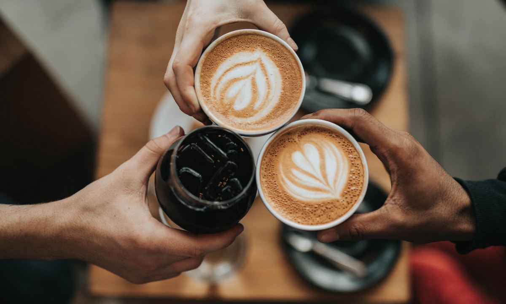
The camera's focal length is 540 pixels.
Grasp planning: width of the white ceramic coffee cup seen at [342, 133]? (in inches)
3.9 inches
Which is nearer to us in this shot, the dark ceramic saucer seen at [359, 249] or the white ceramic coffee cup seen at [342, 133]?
The white ceramic coffee cup
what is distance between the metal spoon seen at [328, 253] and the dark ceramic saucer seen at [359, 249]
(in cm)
3.9 centimeters
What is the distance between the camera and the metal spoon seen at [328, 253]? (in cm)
67.2 centimeters
